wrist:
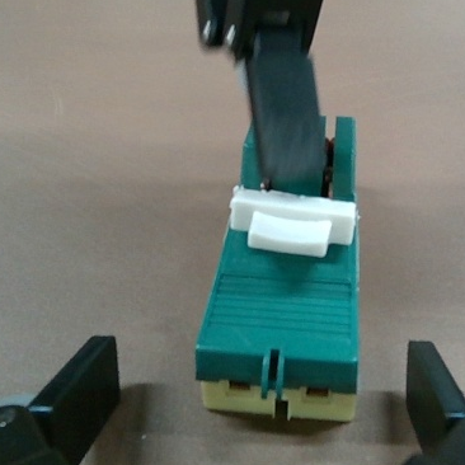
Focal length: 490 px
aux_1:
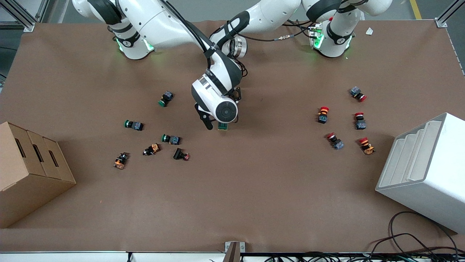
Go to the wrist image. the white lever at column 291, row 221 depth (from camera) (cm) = 15.3
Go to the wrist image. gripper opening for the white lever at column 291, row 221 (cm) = 1.8
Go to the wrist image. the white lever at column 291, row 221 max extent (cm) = 3.9
